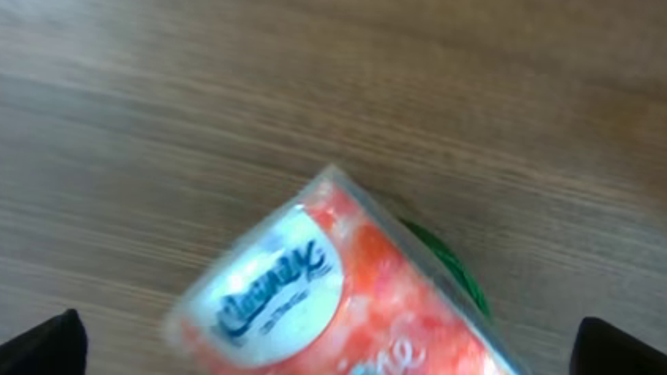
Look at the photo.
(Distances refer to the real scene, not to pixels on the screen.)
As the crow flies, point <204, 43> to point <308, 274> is fourteen centimetres.
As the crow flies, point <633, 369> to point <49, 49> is twenty-three centimetres.
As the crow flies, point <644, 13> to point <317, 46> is fourteen centimetres.
